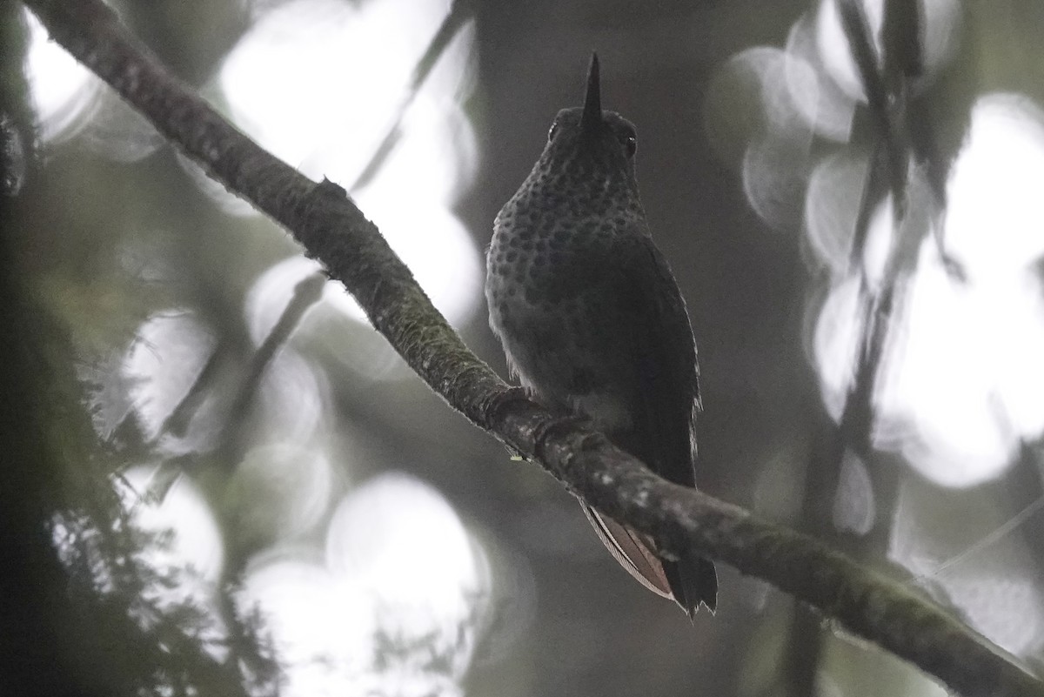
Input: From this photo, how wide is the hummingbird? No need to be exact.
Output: 3 cm
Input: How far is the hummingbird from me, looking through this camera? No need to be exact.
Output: 24 cm
